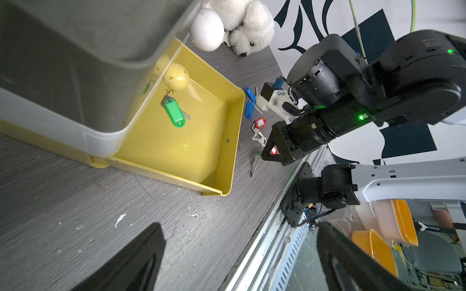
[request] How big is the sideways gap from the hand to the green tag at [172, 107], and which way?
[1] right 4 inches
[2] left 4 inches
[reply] [2]
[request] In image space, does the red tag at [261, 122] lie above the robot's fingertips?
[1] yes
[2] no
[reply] [1]
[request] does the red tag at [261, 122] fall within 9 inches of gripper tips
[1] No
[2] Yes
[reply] [1]
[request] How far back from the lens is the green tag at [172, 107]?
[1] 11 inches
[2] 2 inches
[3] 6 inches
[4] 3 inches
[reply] [1]
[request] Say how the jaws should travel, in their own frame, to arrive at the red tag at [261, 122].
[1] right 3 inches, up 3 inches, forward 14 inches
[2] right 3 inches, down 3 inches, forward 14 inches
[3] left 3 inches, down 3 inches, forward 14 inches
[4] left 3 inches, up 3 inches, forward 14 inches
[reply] [2]
